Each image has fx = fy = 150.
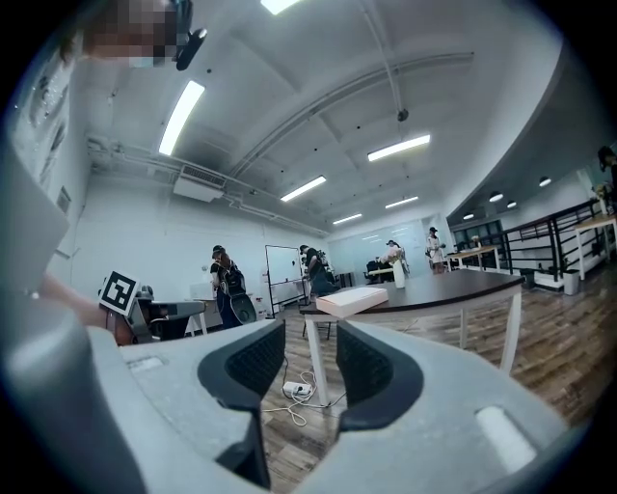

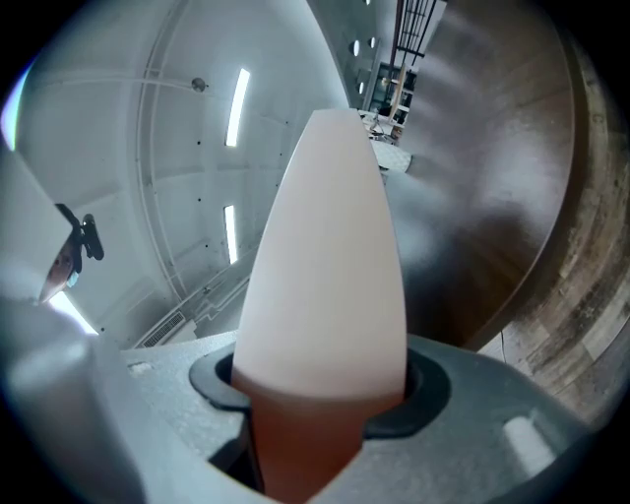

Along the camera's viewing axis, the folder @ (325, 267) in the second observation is 6 cm out.
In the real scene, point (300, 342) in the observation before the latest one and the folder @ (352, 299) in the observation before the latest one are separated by 172 cm, point to point.
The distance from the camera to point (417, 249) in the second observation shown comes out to 20 cm.
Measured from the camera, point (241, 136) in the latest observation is 267 cm away.
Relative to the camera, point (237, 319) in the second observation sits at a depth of 323 cm.
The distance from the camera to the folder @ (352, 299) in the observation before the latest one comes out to 66 cm.
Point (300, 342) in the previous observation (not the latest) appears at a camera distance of 191 cm.
